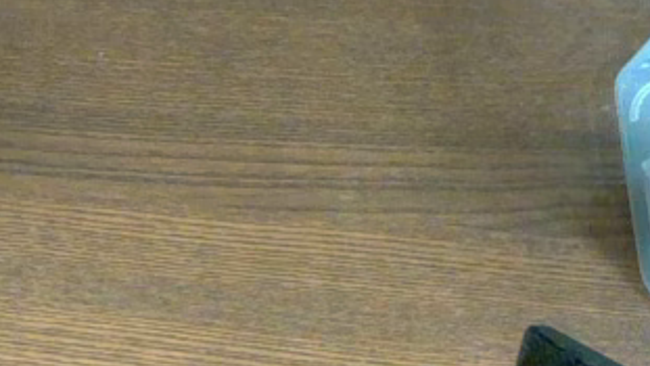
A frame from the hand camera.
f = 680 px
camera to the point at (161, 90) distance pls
313 millimetres.
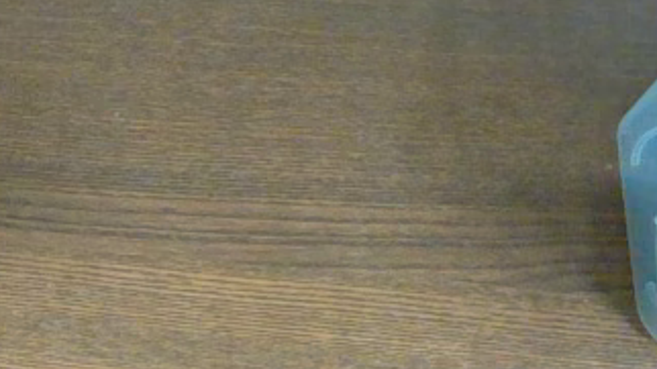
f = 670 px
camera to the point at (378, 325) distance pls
291 millimetres.
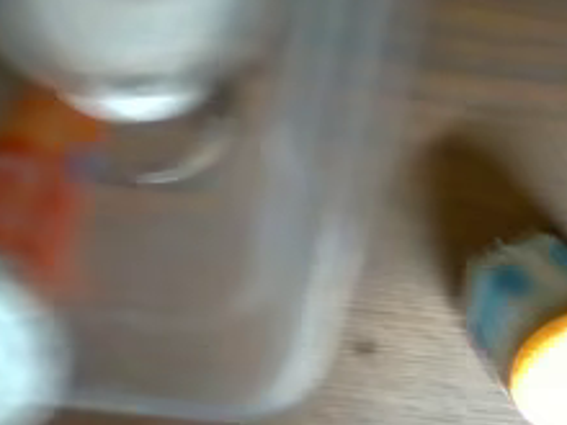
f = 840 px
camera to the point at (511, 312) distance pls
248 millimetres.
